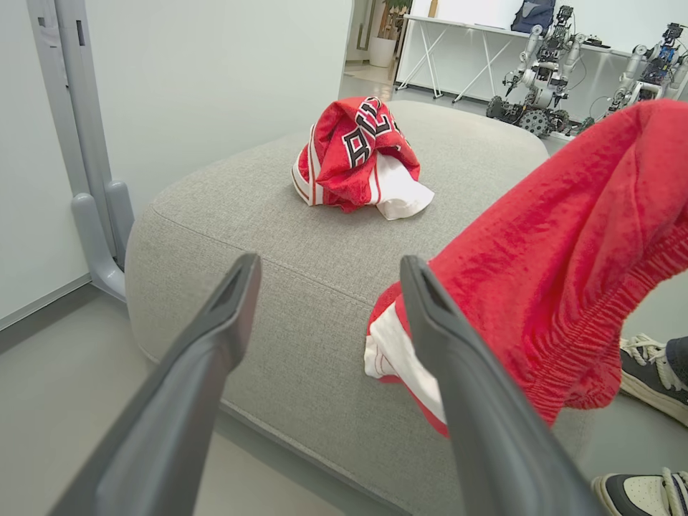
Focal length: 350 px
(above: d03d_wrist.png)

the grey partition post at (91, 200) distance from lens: 56.1 cm
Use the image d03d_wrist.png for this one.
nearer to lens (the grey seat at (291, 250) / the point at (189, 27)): The grey seat at (291, 250)
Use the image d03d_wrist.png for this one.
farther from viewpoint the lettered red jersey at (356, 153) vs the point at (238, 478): The point at (238, 478)
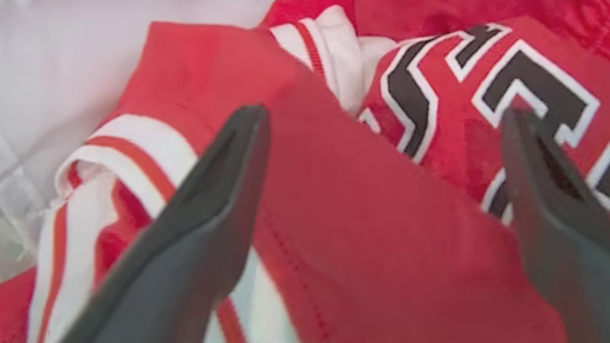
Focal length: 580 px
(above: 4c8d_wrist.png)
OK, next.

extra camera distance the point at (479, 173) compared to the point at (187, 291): 4.8 cm
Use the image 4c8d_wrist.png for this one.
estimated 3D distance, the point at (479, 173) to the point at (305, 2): 9.4 cm
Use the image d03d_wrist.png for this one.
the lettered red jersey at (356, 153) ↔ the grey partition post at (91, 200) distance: 49.1 cm
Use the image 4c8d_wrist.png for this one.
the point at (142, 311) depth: 7.3 cm
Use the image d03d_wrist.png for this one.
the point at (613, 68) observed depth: 299.8 cm
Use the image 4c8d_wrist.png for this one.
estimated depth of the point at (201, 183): 8.9 cm
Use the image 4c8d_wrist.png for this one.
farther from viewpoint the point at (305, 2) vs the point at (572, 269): The point at (305, 2)
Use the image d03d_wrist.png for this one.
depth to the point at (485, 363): 7.2 cm
